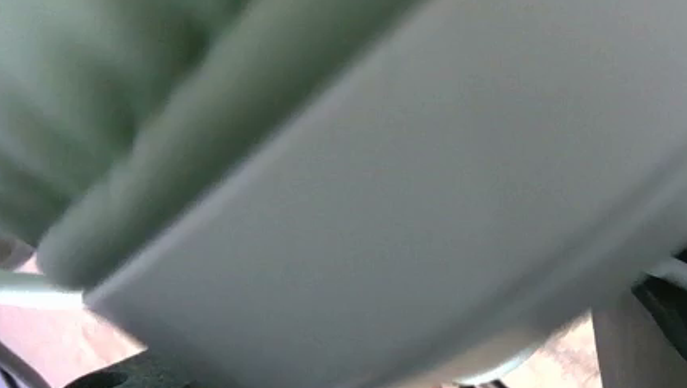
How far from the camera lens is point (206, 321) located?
0.073m

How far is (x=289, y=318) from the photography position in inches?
2.78

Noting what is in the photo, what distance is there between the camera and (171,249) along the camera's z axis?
0.068 meters

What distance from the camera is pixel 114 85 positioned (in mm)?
67

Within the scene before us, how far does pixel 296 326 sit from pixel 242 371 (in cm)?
1.3

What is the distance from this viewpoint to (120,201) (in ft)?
0.230

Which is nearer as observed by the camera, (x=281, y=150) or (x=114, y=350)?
(x=281, y=150)

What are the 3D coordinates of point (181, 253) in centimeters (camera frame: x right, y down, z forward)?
(-1.5, 0.5, 6.8)

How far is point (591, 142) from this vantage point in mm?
56

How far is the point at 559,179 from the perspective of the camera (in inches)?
2.28

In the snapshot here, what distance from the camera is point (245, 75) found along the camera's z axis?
61mm

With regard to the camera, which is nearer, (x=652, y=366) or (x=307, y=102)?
(x=307, y=102)

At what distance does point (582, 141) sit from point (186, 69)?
0.035 m

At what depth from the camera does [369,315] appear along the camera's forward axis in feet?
0.224

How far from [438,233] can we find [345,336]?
1.6 centimetres

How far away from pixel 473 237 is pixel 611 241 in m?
0.013

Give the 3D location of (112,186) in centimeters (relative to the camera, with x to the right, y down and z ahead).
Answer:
(-2.1, -0.1, 7.1)

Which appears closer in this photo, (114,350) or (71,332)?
(114,350)

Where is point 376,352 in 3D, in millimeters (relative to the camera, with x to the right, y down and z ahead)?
(4, 16, 71)

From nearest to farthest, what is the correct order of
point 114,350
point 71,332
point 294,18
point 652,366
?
point 294,18
point 652,366
point 114,350
point 71,332

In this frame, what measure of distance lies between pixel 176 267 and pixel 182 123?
0.55 inches

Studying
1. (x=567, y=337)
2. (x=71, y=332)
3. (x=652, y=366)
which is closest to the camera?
(x=652, y=366)
